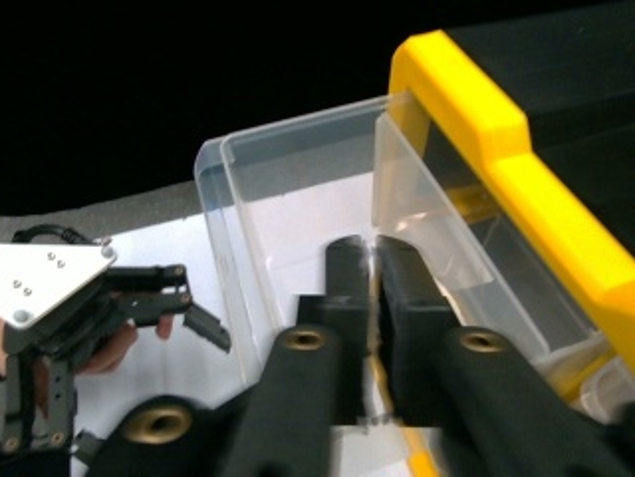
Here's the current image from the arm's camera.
**I want the one farther from the camera, the spot at pixel column 397, row 86 or the spot at pixel column 94, row 430.
[A] the spot at pixel column 94, row 430
[B] the spot at pixel column 397, row 86**
A

**I want the one farther from the camera, the spot at pixel column 596, row 126 or the spot at pixel column 205, row 263.
[A] the spot at pixel column 596, row 126
[B] the spot at pixel column 205, row 263**
B

**I want the one farther from the camera, the spot at pixel column 409, row 221 or the spot at pixel column 30, row 414.
[A] the spot at pixel column 409, row 221
[B] the spot at pixel column 30, row 414**
B

